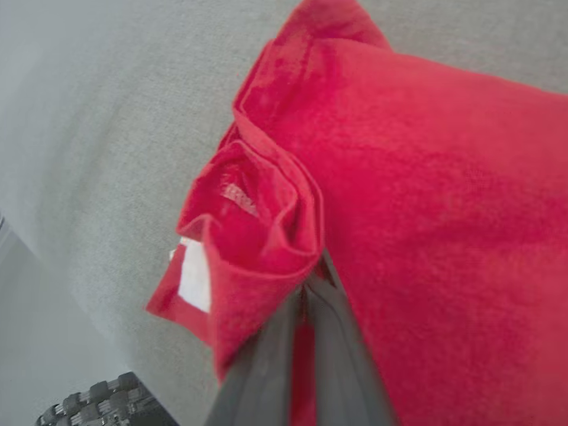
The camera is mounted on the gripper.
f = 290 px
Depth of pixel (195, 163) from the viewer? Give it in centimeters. 19.1 centimetres.
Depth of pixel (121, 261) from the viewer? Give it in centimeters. 19.5 centimetres.
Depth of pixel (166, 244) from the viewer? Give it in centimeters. 18.2 centimetres.
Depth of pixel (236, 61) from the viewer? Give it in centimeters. 20.3 centimetres.
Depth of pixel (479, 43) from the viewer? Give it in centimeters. 13.6 centimetres.
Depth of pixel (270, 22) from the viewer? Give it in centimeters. 20.2 centimetres.
